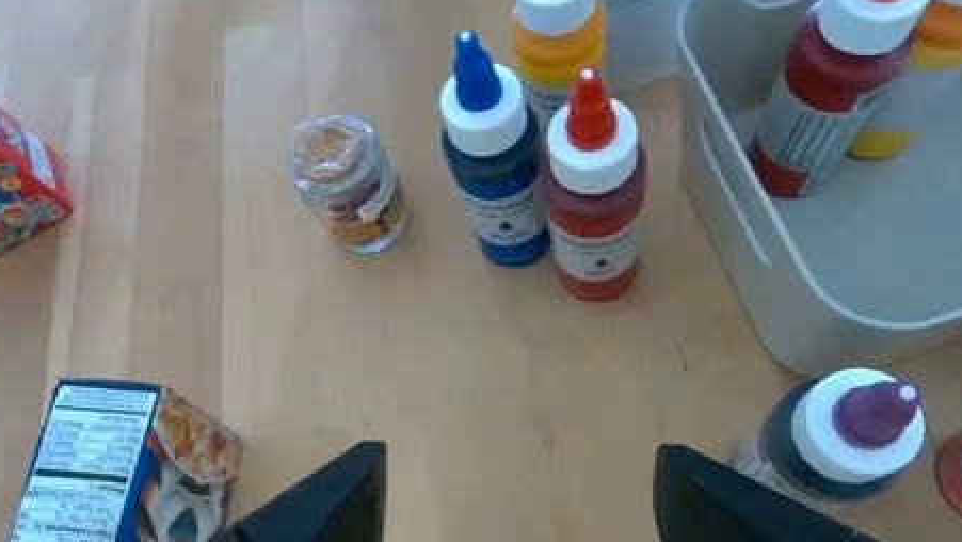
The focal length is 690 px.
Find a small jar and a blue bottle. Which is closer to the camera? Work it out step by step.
Small jar: pixel (350, 182), depth ~ 27.7 cm
Blue bottle: pixel (493, 165), depth ~ 23.5 cm
Compare the depths: 23.5 < 27.7
Answer: blue bottle
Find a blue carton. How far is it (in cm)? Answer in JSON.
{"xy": [116, 485], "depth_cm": 22.4}
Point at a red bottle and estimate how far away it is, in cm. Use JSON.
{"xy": [594, 197], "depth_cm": 22.0}
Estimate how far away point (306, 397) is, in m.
0.305
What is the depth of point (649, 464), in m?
0.268
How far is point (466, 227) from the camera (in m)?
0.318
